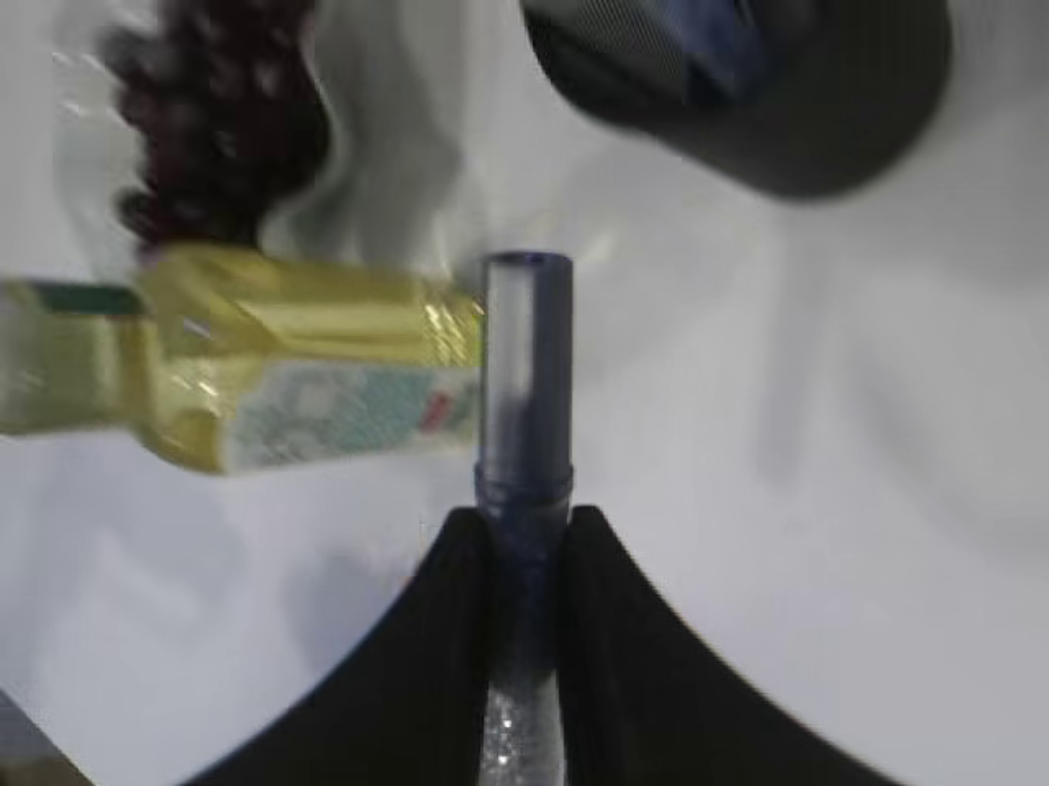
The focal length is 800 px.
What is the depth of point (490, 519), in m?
0.106
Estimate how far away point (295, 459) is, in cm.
27.0
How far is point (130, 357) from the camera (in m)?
0.221
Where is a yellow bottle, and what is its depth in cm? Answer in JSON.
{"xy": [246, 383], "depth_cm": 23.5}
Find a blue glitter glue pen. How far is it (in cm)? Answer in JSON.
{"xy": [525, 383], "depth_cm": 10.1}
